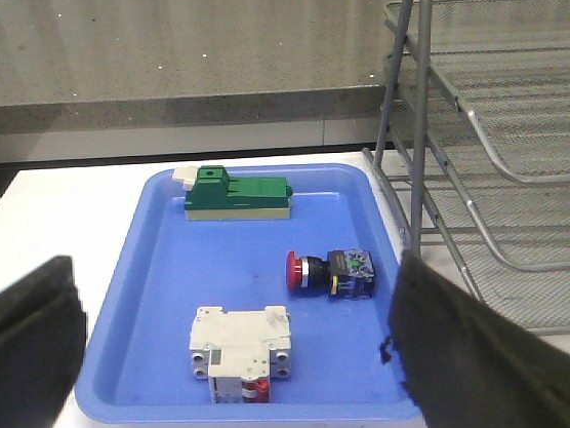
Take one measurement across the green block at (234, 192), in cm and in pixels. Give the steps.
Real span: about 11.4 cm
Opposite edges: (188, 192), (291, 192)
Apparent span = 291 - 188 = 103 px
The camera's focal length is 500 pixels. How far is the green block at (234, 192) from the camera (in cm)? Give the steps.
Depth = focal length * real span / apparent span = 500 * 11.4 / 103 = 55.3 cm
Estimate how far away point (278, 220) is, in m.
0.560
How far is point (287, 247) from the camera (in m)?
0.521
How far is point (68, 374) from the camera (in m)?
0.097
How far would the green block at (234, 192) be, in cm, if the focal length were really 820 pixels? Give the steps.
Depth = focal length * real span / apparent span = 820 * 11.4 / 103 = 90.8 cm
